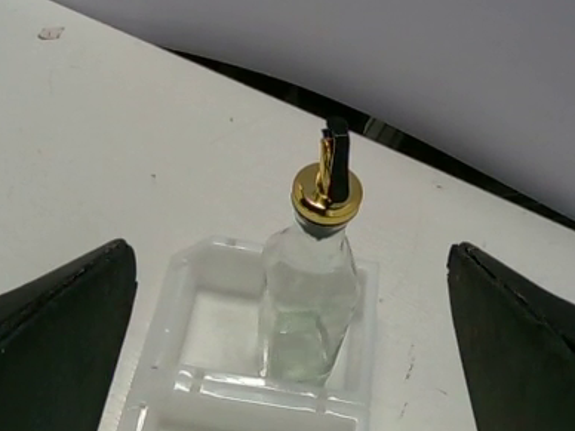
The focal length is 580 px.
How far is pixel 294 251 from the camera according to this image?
1.062 feet

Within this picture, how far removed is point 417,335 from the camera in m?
0.53

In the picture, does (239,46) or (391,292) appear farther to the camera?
(239,46)

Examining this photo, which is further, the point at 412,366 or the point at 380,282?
the point at 380,282

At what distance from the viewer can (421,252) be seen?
58.0 cm

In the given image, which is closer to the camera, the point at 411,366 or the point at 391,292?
the point at 411,366

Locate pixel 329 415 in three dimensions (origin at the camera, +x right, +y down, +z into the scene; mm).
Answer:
(30, 140, 410)

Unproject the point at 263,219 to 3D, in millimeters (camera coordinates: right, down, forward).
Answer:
(-24, 4, 589)

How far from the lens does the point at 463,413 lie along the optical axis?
1.618ft

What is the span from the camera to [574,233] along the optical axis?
607mm

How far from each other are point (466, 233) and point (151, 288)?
1.042 ft

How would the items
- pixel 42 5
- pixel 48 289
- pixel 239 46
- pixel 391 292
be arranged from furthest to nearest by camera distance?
pixel 42 5, pixel 239 46, pixel 391 292, pixel 48 289

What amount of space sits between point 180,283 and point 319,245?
222 mm

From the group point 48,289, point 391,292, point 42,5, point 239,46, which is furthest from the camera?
point 42,5

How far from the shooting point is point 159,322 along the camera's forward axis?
48.4 centimetres

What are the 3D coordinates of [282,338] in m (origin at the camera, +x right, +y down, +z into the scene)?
(-0.003, 0.082, 0.395)

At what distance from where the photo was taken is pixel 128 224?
0.58 m

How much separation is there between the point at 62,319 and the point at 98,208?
1.637 feet

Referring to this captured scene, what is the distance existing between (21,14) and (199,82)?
0.844 ft

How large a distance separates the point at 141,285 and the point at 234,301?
8.8 cm

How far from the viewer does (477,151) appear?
2.092ft

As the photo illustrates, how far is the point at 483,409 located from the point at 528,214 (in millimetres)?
544

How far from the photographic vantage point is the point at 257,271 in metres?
0.50
